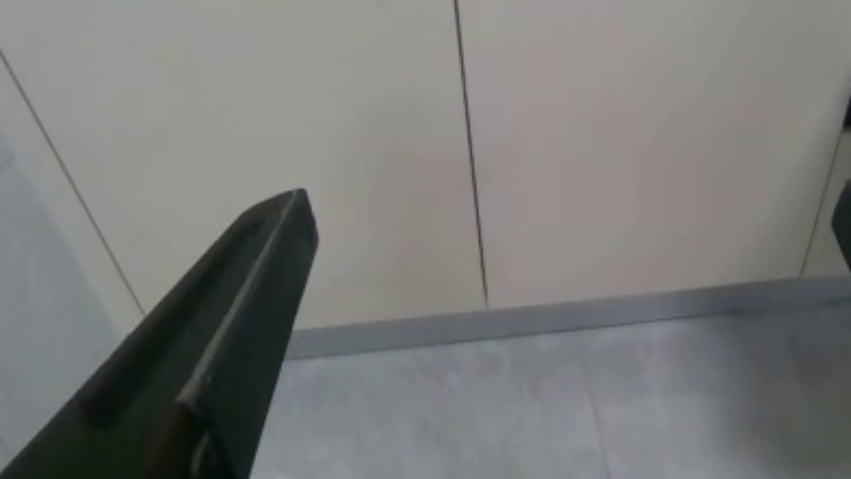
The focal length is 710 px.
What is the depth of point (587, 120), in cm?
70.1
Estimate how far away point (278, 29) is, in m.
0.60
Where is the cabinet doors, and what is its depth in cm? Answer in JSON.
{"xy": [444, 57], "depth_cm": 63.4}
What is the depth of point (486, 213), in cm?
76.9
